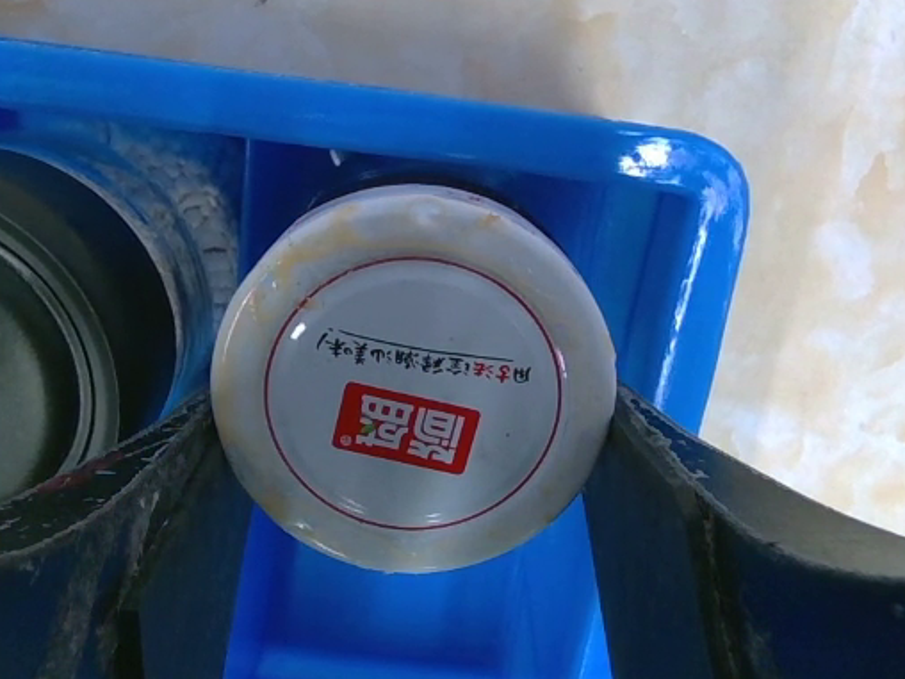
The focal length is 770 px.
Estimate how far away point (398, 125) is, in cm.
12.7
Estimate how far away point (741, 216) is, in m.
0.132
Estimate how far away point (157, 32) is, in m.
0.206
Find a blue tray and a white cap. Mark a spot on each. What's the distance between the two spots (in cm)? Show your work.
Blue tray: pixel (472, 633), depth ≈ 25.5 cm
White cap: pixel (414, 360), depth ≈ 11.4 cm
Offset in the image plane ≈ 10.7 cm
Depth offset = 25.5 - 11.4 = 14.1 cm
Straight-line distance = √(offset in the image plane² + depth offset²) = √(10.7² + 14.1²) = 17.7 cm
